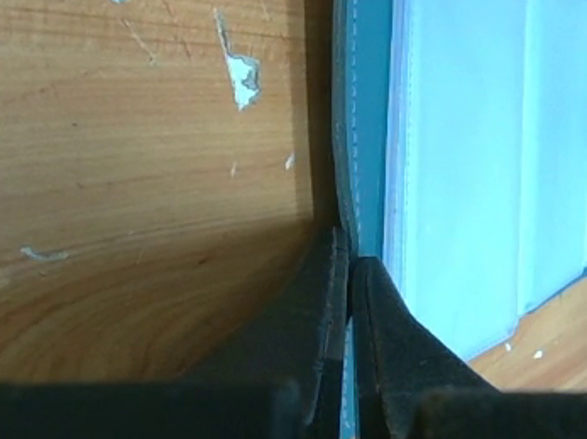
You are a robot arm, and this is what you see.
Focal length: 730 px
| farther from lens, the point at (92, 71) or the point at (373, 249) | the point at (373, 249) |
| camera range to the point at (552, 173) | 21.4 cm |
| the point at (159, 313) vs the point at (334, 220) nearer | the point at (159, 313) |
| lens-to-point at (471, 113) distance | 17.0 cm |
